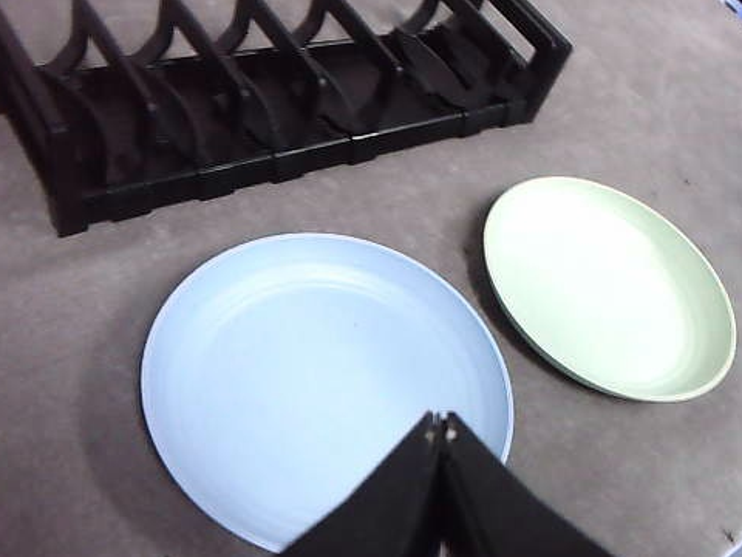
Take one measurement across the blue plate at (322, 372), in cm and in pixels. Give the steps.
Real size ≈ 19.8 cm
Edges: (151, 441), (474, 311)
Size in the image = √((474 − 151)² + (441 − 311)²) = 348 px
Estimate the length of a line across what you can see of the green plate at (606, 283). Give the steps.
Real size ≈ 20.0 cm
Edges: (488, 212), (726, 370)
Size in the image = √((726 − 488)² + (370 − 212)²) = 286 px
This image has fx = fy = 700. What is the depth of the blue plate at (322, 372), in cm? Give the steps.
Depth = focal length × real size ÷ size in the image = 700 × 19.8 ÷ 348 = 39.8 cm
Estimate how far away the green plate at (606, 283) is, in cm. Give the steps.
Depth = focal length × real size ÷ size in the image = 700 × 20.0 ÷ 286 = 49.0 cm
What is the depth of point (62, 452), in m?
0.329
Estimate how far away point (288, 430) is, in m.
0.369
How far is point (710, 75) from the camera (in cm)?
81.6
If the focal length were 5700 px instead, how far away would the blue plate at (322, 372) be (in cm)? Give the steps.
Depth = focal length × real size ÷ size in the image = 5700 × 19.8 ÷ 348 = 324.3 cm
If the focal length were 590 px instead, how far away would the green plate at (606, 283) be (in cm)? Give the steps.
Depth = focal length × real size ÷ size in the image = 590 × 20.0 ÷ 286 = 41.3 cm
